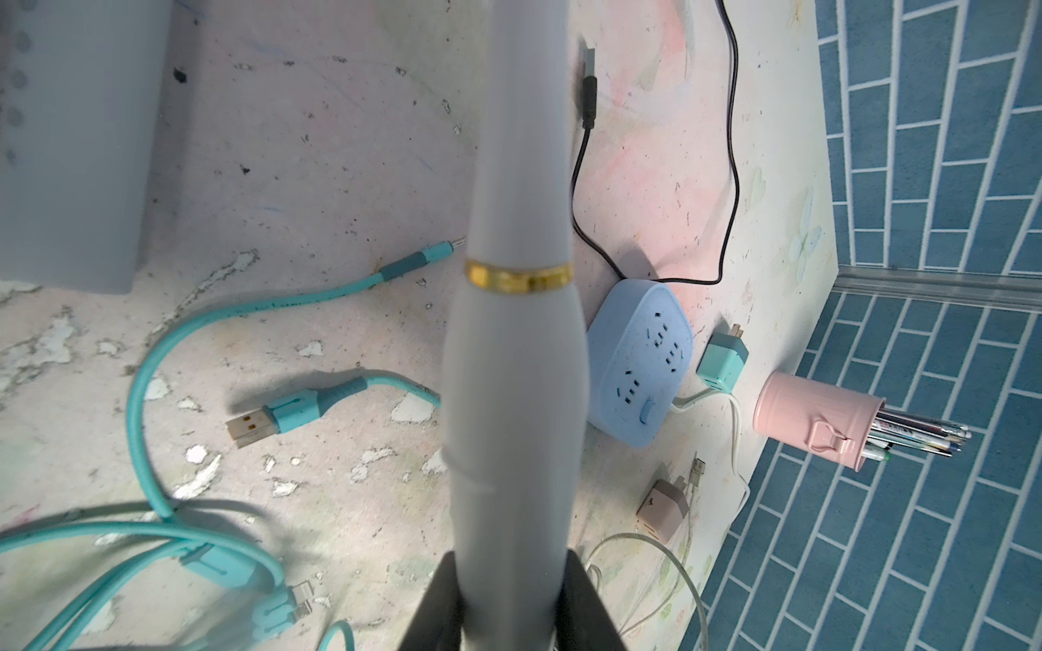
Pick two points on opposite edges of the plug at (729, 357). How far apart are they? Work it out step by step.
Physical span ≈ 3.8 cm
Opposite edges: (706, 348), (744, 364)
Apparent span = sqrt((744 - 706)^2 + (364 - 348)^2) = 41 px
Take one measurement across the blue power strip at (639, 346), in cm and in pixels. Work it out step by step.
Physical span ≈ 9.9 cm
Opposite edges: (600, 429), (667, 287)
Apparent span = sqrt((667 - 600)^2 + (429 - 287)^2) = 157 px
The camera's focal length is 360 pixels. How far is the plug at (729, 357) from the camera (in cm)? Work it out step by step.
Distance from the camera = focal length * physical span / apparent span = 360 * 3.8 / 41 = 33.4 cm
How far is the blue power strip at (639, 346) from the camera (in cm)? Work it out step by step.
Distance from the camera = focal length * physical span / apparent span = 360 * 9.9 / 157 = 22.7 cm
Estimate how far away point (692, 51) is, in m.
0.245
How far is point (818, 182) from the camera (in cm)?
44.9
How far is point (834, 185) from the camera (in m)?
0.504
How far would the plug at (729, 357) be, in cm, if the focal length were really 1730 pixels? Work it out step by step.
Distance from the camera = focal length * physical span / apparent span = 1730 * 3.8 / 41 = 160.3 cm
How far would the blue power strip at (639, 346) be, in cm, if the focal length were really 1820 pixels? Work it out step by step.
Distance from the camera = focal length * physical span / apparent span = 1820 * 9.9 / 157 = 114.8 cm
